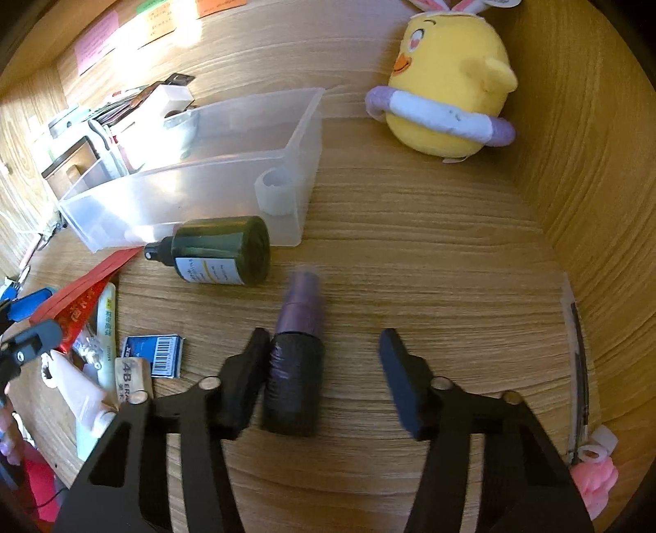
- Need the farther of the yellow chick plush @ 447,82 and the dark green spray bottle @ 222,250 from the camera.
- The yellow chick plush
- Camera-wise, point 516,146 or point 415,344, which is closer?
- Point 415,344
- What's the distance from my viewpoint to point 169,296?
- 15.6 centimetres
